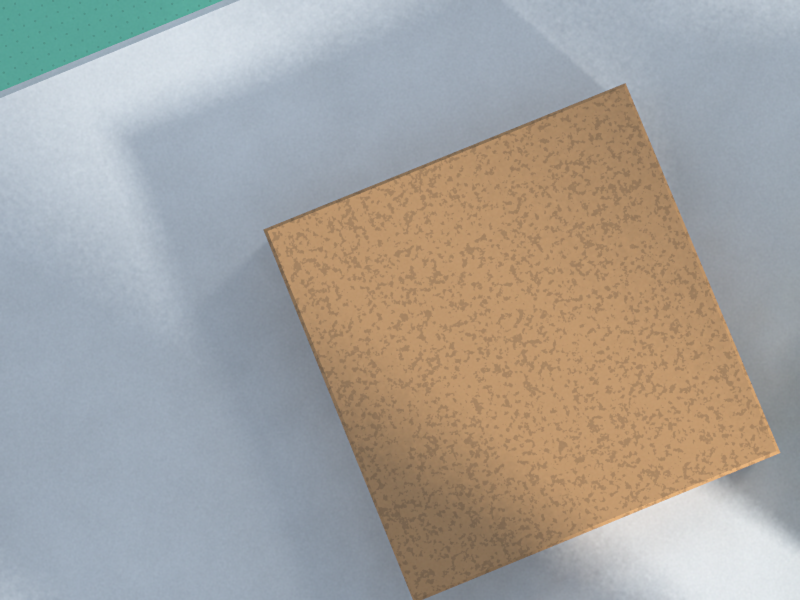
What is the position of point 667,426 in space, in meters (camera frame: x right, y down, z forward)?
(0.060, 0.028, 0.451)

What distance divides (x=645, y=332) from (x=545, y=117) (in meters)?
0.054

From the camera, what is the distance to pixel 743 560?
18.55 inches

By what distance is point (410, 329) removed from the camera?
17.83 inches

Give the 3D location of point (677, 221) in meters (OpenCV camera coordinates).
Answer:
(0.063, -0.018, 0.454)

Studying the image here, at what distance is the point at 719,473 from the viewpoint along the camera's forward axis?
1.478 feet

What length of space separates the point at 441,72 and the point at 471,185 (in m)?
0.038

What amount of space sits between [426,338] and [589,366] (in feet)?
0.122

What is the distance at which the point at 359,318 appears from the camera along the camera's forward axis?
1.486 ft

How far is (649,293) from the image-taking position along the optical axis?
453mm

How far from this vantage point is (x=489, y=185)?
45.5cm

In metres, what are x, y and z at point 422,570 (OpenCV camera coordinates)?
(0.005, 0.061, 0.449)

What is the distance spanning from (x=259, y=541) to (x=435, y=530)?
1.83 inches

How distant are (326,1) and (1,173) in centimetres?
8.8

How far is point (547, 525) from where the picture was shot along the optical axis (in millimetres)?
450

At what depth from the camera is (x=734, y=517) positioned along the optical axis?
1.548 ft

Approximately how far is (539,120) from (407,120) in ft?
0.122

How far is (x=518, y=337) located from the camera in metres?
0.453
